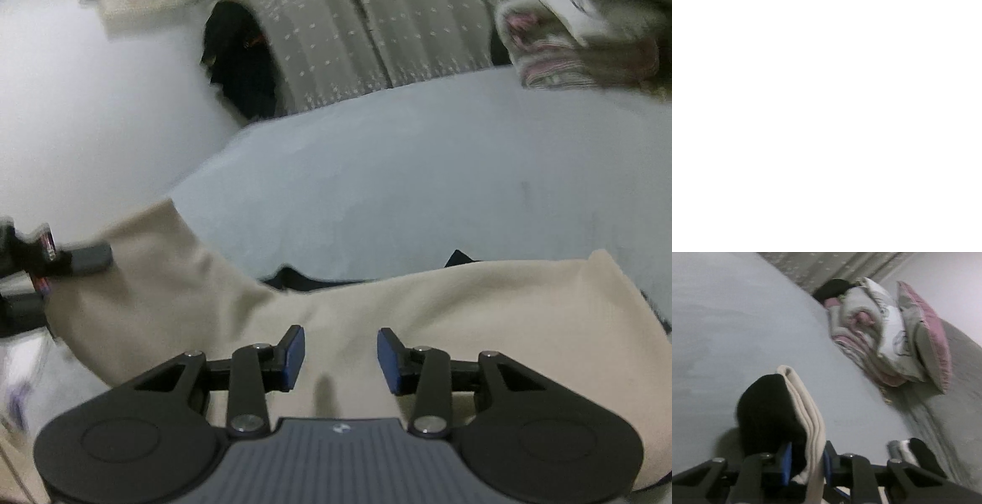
Q1. Let me know the depth of the spot at (x=807, y=330).
A1. around 832 millimeters

Q2. Can you tell how far the spot at (x=737, y=314) is from the camera?
A2. around 474 millimeters

Q3. From the camera's point of view, is the spot at (x=674, y=315) or the spot at (x=899, y=483) farther away?
A3. the spot at (x=674, y=315)

Q4. dist the spot at (x=807, y=330) to the spot at (x=674, y=315)?
A4. around 574 millimeters

